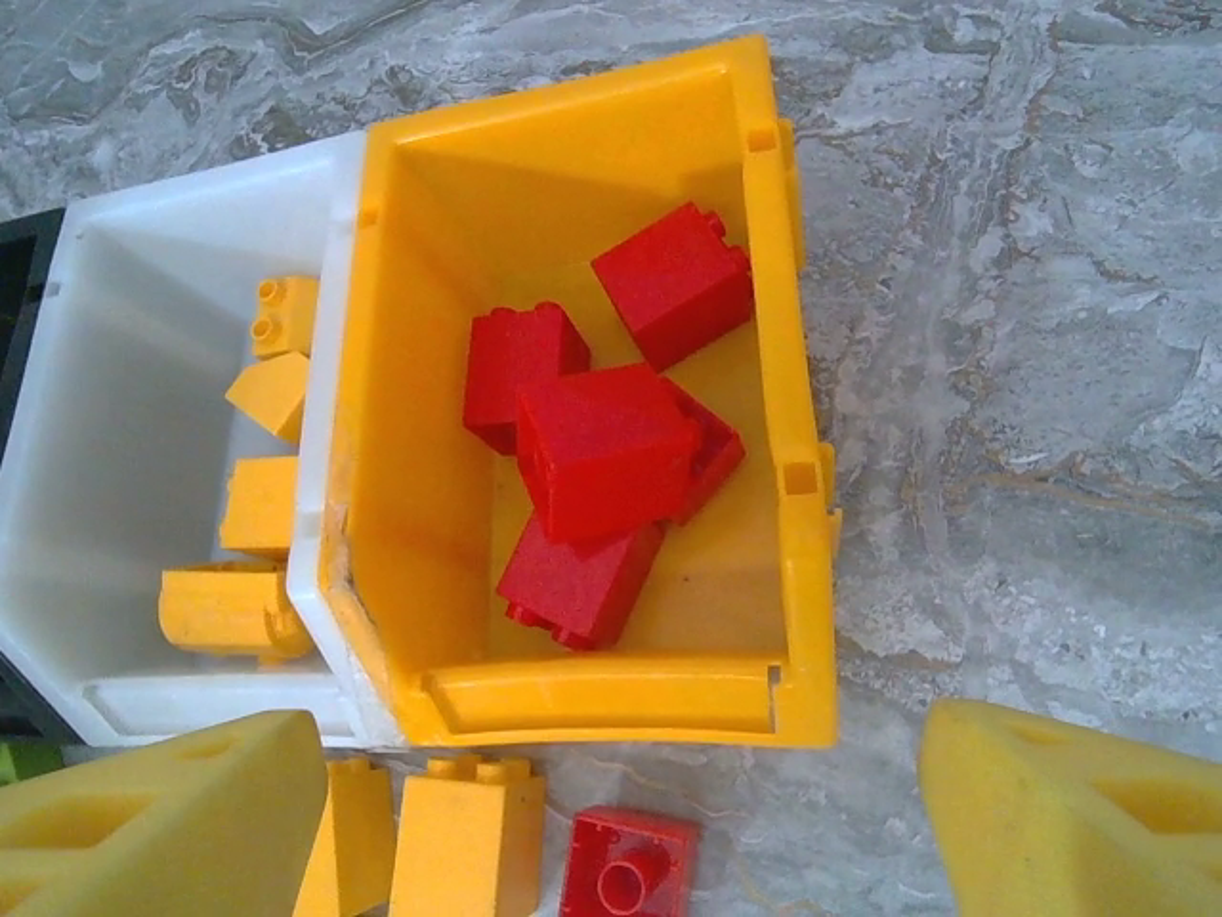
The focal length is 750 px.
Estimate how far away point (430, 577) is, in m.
0.21
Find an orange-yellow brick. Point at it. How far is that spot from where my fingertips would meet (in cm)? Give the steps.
Where the fingertips would meet: pixel (622, 741), depth ≈ 9.3 cm
Orange-yellow brick: pixel (468, 854), depth ≈ 20.1 cm
Ahead = object depth - fingertip depth = 20.1 - 9.3 = 10.8 cm
Right of the fingertips ≈ -4.0 cm
Down from the fingertips ≈ 7.2 cm
Distance = √(ahead² + right² + down²) = √(10.8² + (-4.0)² + 7.2²) = 13.6 cm
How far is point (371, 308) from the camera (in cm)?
20.3
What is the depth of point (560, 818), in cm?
22.7
